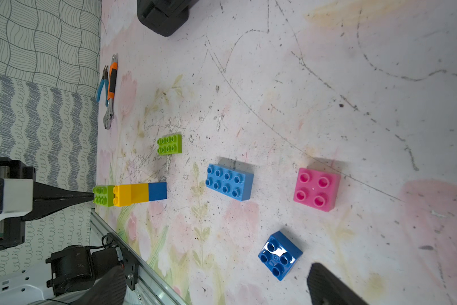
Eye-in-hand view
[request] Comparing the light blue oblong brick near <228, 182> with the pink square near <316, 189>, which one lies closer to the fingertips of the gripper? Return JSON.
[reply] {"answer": "pink square"}
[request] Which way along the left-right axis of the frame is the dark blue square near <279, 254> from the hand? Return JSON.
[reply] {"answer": "right"}
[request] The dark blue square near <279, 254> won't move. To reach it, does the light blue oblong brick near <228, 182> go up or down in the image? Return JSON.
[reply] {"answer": "down"}
